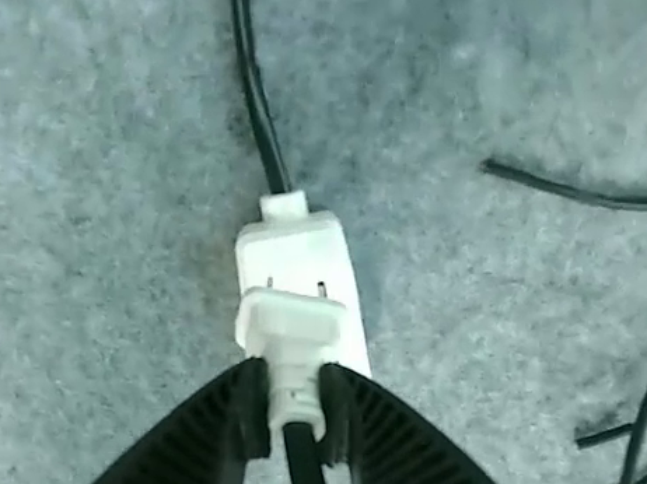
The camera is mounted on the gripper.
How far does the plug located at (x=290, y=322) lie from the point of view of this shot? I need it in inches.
around 5.1 in

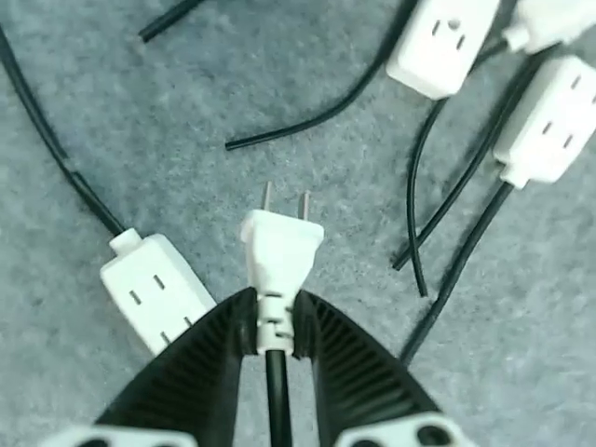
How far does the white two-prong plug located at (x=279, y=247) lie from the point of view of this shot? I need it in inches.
around 5.1 in

